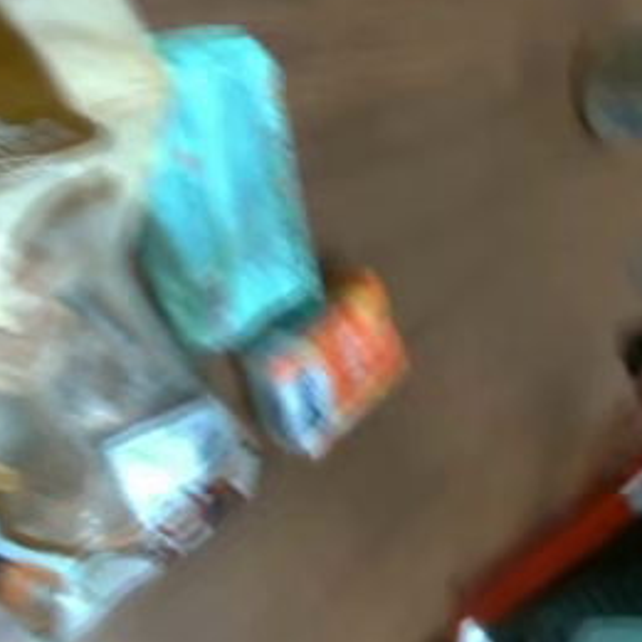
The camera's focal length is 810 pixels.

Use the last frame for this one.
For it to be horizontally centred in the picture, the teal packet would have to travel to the right.
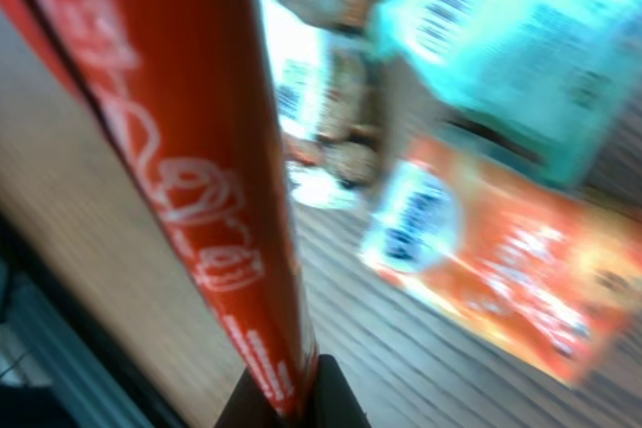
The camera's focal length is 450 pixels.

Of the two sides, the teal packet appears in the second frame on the right.
